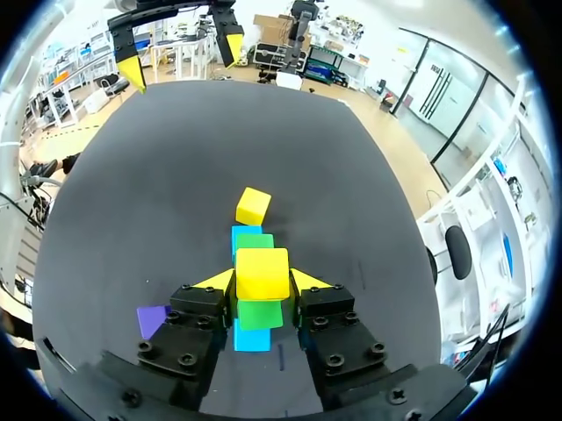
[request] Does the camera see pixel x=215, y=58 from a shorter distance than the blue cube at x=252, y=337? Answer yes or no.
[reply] No.
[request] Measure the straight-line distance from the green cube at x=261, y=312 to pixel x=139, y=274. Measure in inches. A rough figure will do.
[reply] The distance separating the green cube at x=261, y=312 and pixel x=139, y=274 is roughly 6 inches.
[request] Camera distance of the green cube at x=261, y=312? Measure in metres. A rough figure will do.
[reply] From where the picture was taken, the green cube at x=261, y=312 is about 0.11 metres away.
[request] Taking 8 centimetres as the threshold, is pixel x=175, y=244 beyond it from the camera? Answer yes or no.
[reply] Yes.
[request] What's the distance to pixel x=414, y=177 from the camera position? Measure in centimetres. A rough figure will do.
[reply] From the viewpoint of this photo, pixel x=414, y=177 is 177 centimetres away.
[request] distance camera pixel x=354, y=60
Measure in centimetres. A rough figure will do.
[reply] Pixel x=354, y=60 has a depth from the camera of 279 centimetres.
